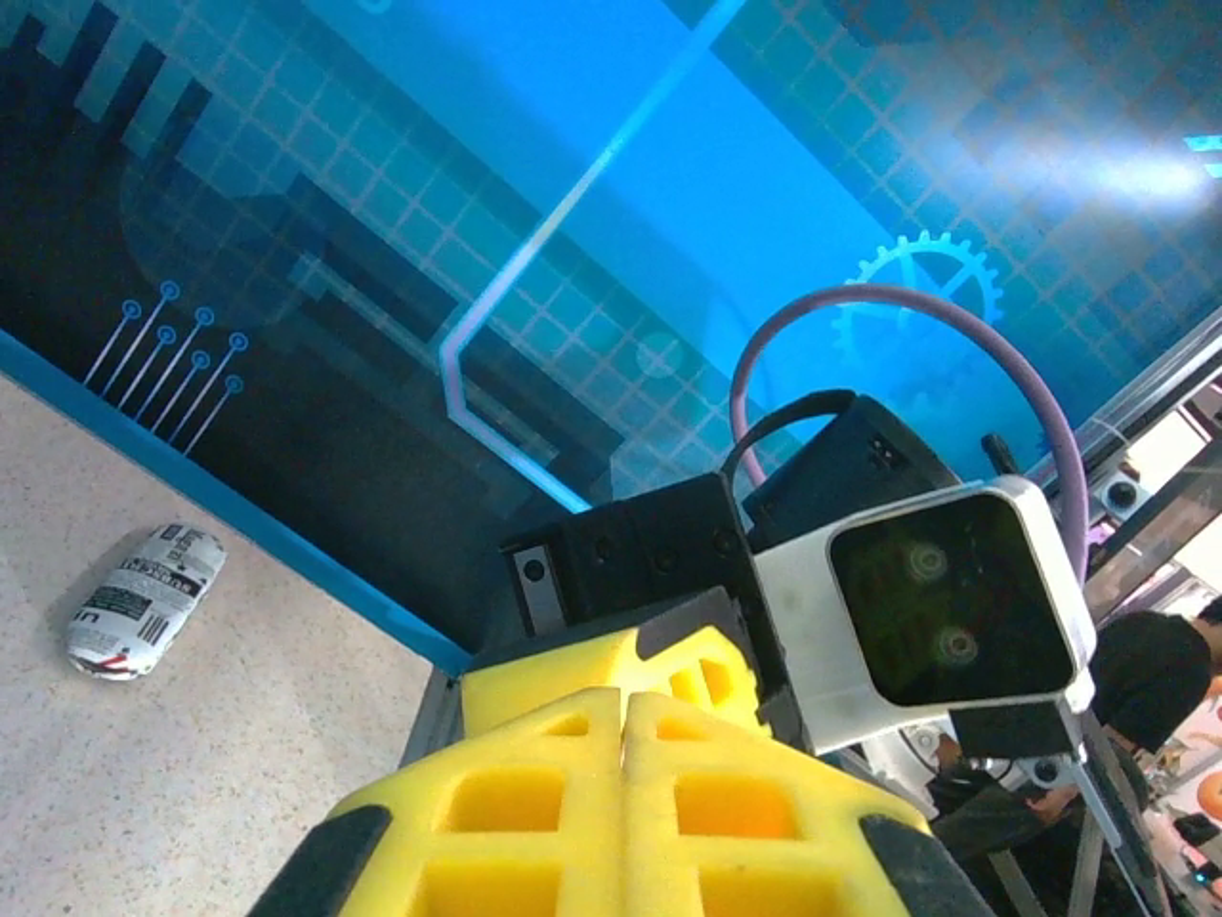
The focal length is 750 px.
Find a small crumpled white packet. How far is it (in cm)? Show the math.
Pixel: (144, 598)
Edge pixels: (106, 574), (182, 628)
Apparent span = √((182 - 106)² + (628 - 574)²) = 93 px
Actual span ≈ 6.7 cm
Depth = focal length × actual span / apparent span = 750 × 6.7 / 93 = 54.0 cm
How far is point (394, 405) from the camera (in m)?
0.716
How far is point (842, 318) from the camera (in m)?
0.682
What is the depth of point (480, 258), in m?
0.665
